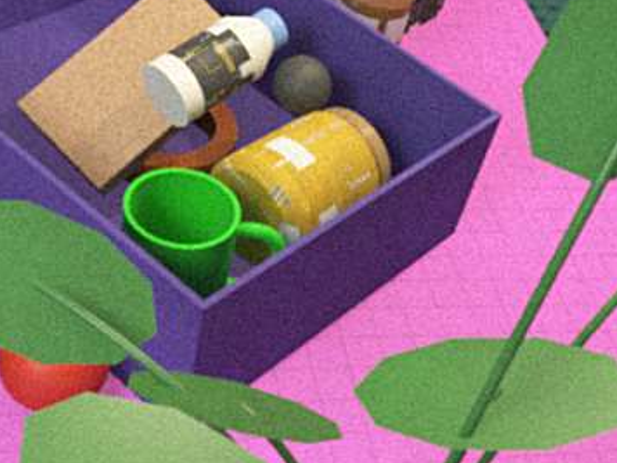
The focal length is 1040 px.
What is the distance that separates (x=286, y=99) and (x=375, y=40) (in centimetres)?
8.7

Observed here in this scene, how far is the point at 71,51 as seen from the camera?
897mm

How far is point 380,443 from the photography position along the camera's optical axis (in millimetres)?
668

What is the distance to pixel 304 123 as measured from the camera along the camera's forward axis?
751 millimetres

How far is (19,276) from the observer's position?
0.375 meters

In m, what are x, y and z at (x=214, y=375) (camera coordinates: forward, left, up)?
(0.626, 0.057, -0.087)

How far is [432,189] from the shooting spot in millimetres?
729

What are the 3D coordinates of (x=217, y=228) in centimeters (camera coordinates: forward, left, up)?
(69.8, 6.1, 0.2)

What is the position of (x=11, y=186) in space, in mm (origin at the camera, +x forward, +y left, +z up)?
(645, 182, 27)

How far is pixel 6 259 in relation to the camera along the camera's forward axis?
37.5 centimetres

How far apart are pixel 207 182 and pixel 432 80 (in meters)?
0.199

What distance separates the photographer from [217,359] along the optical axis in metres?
0.616

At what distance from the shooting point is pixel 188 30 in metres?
0.784

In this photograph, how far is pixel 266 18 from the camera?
75.4 centimetres

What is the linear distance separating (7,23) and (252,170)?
320mm
